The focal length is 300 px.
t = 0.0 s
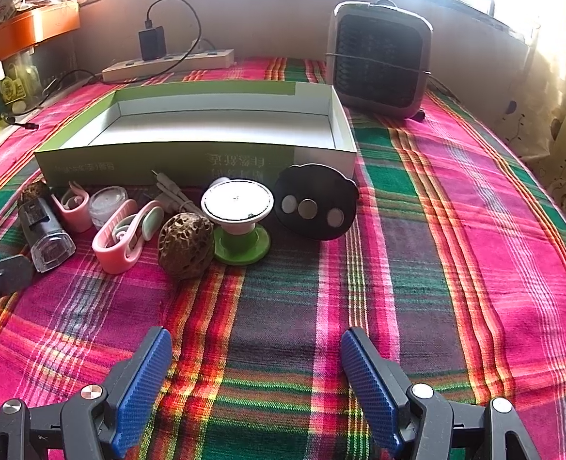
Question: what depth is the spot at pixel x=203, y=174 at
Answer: The camera is 18.6 cm from the spot at pixel x=203, y=174.

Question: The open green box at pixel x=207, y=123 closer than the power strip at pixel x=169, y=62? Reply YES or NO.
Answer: YES

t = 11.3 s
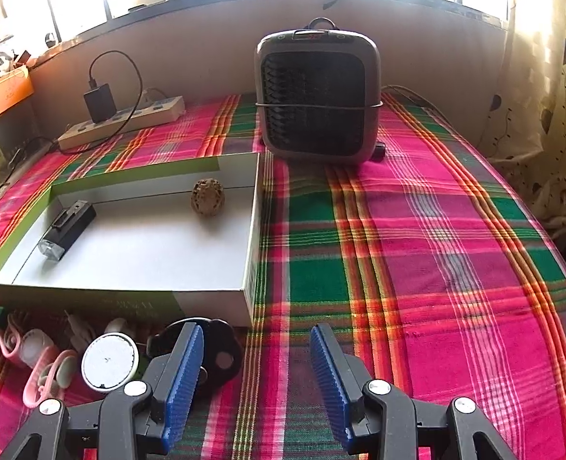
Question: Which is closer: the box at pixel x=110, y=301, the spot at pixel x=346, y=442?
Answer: It's the spot at pixel x=346, y=442.

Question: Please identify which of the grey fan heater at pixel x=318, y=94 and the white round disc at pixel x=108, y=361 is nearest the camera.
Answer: Closer: the white round disc

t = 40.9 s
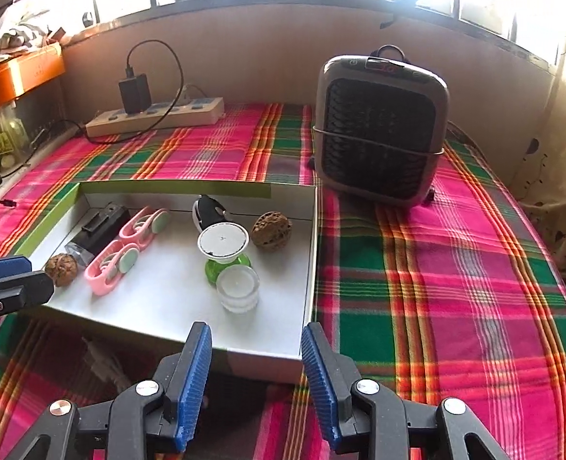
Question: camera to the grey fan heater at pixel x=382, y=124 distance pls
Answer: Close to 23.0 cm.

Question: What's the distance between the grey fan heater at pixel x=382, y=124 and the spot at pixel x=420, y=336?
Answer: 16.7 cm

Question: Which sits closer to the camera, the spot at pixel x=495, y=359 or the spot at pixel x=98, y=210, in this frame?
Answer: That would be the spot at pixel x=495, y=359.

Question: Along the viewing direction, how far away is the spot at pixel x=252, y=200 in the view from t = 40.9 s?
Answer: It's about 25.3 cm away.

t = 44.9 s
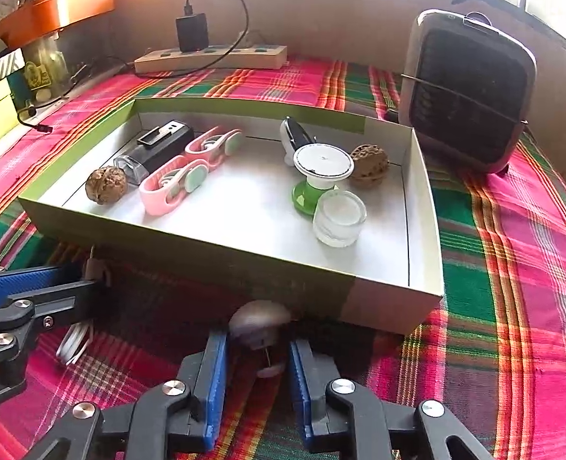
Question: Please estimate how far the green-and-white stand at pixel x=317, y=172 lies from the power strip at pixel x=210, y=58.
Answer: That's roughly 36.4 cm.

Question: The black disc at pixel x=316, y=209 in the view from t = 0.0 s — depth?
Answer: Estimated at 15.5 cm.

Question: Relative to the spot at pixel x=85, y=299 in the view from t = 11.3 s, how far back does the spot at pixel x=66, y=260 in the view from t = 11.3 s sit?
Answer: 6.5 cm.

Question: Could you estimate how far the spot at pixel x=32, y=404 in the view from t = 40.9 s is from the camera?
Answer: Approximately 12.0 cm.

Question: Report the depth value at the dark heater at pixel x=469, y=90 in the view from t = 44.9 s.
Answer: Somewhere near 19.1 cm.

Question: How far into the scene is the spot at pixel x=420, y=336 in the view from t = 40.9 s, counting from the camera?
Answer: Looks like 17.6 cm.

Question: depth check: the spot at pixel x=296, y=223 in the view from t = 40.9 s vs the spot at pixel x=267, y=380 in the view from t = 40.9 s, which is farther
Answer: The spot at pixel x=296, y=223 in the view from t = 40.9 s sits farther back.

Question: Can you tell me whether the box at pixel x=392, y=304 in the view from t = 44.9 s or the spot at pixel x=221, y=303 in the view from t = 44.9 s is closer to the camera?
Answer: The box at pixel x=392, y=304 in the view from t = 44.9 s, I think.

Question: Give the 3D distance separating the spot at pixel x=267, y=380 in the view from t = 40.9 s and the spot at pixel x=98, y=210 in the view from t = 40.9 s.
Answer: Somewhere around 24.9 cm.

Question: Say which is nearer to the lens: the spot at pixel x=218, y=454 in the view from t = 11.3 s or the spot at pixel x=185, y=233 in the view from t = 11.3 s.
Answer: Looks like the spot at pixel x=218, y=454 in the view from t = 11.3 s.

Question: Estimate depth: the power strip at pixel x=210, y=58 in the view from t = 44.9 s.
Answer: Around 40.0 cm.

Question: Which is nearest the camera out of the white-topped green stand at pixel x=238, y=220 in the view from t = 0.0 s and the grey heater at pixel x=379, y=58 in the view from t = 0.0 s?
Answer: It's the white-topped green stand.

